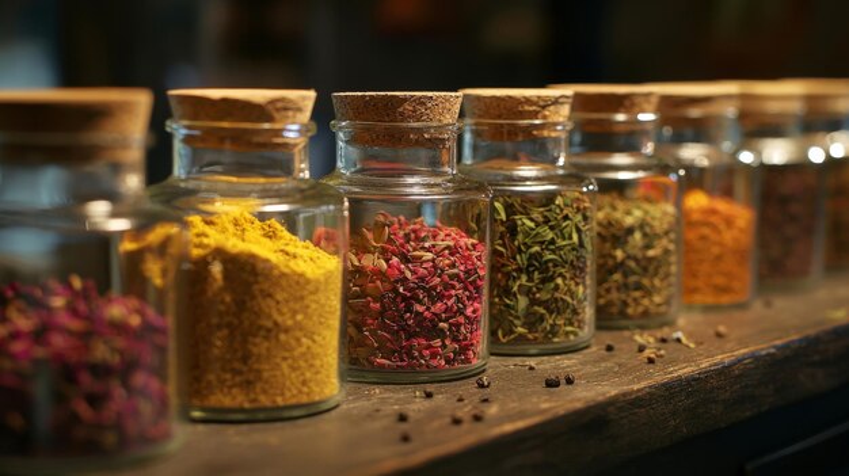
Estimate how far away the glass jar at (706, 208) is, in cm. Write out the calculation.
Endpoints: (696, 82), (731, 306)
Actual size ≈ 10.2 cm
Size in the image = √((731 - 696)² + (306 - 82)²) = 227 px
Focal length ≈ 1870 px
Distance from the camera = focal length · actual size / size in the image = 1870 · 10.2 / 227 = 84.0 cm
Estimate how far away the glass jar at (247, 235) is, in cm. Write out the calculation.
Endpoints: (247, 89), (247, 421)
Actual size ≈ 11.0 cm
Size in the image = 421 - 89 = 332 px
Distance from the camera = focal length · actual size / size in the image = 1870 · 11.0 / 332 = 62.0 cm
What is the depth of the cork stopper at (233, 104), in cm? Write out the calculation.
Endpoints: (169, 105), (313, 105)
Actual size ≈ 4.8 cm
Size in the image = 313 - 169 = 144 px
Distance from the camera = focal length · actual size / size in the image = 1870 · 4.8 / 144 = 62.3 cm
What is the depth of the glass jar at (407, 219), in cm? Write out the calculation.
Endpoints: (407, 91), (407, 383)
Actual size ≈ 10.5 cm
Size in the image = 383 - 91 = 292 px
Distance from the camera = focal length · actual size / size in the image = 1870 · 10.5 / 292 = 67.2 cm
